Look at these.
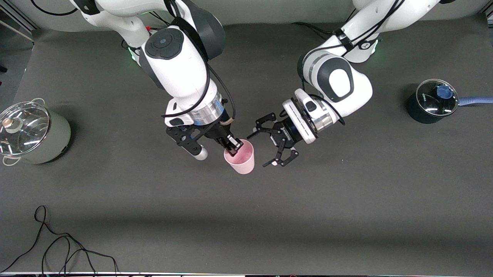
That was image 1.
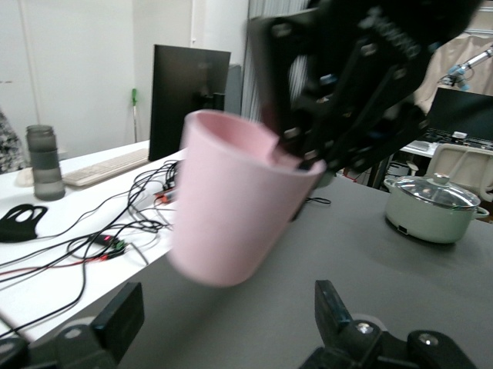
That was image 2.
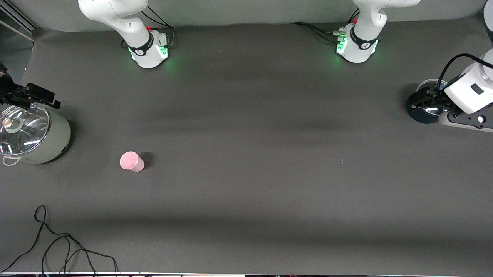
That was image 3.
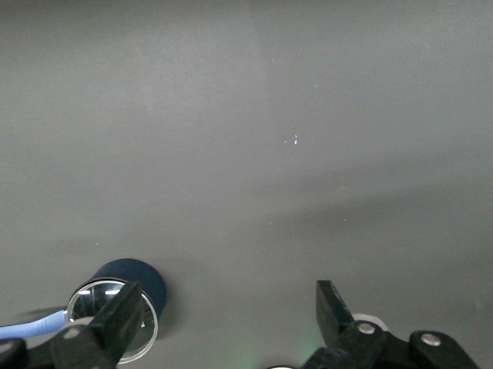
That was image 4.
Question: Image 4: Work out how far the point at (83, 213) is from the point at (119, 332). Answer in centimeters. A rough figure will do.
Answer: approx. 54 centimeters

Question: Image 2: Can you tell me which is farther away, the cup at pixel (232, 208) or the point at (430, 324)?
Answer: the point at (430, 324)

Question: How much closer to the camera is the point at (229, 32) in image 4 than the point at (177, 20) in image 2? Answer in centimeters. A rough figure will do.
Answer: 164 centimeters

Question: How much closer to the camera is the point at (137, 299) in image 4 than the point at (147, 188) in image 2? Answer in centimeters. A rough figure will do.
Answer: 87 centimeters

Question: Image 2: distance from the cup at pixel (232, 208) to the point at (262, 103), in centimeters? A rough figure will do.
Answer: approx. 7 centimeters

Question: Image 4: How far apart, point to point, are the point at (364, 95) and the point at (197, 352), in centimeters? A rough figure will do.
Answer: approx. 64 centimeters

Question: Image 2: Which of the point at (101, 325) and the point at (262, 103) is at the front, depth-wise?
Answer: the point at (101, 325)

